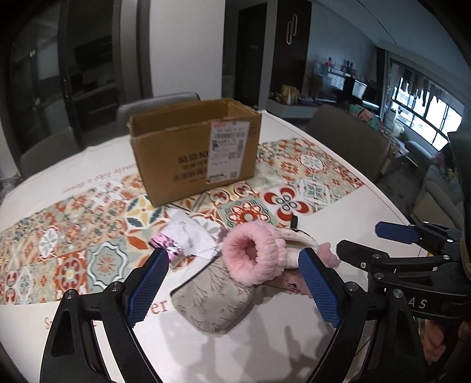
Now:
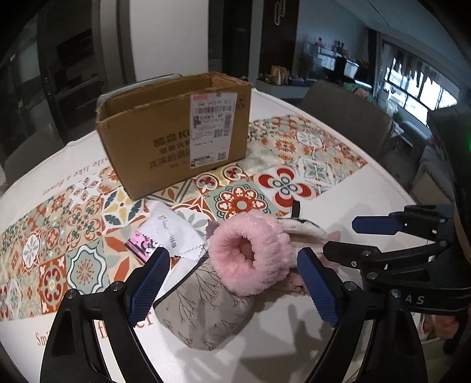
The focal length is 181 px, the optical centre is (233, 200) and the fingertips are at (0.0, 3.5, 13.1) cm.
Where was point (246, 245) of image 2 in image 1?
[251, 248]
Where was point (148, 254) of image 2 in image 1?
[169, 252]
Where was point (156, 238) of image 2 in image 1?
[177, 239]
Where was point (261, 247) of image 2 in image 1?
[262, 245]
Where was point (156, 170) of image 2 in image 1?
[178, 183]
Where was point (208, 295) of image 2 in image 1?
[218, 286]
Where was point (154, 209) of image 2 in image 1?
[175, 215]
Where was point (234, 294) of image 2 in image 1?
[239, 285]
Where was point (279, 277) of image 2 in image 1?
[275, 272]
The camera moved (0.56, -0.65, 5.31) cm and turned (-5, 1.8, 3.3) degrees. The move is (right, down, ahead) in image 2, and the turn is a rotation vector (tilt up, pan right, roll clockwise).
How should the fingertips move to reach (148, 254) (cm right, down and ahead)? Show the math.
Match in image 1: (169, 252)
Lens distortion: too large to triangulate
Estimated depth ≈ 19.3 cm
Right of the camera ≈ -10.2 cm
Down from the camera ≈ 6.5 cm
Offset = (right, down, depth) - fingertips = (-10.2, 6.5, 19.3) - (0.0, 3.5, 13.1) = (-10.2, 3.0, 6.2) cm
Would the fingertips close on that exact spot? no
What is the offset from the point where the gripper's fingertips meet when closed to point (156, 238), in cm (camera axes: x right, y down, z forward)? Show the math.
Match in image 1: (177, 239)
Lens distortion: too large to triangulate
Estimated depth ≈ 20.6 cm
Right of the camera ≈ -9.5 cm
Down from the camera ≈ 4.7 cm
Offset = (right, down, depth) - fingertips = (-9.5, 4.7, 20.6) - (0.0, 3.5, 13.1) = (-9.5, 1.2, 7.5) cm
Would the fingertips close on that exact spot? no
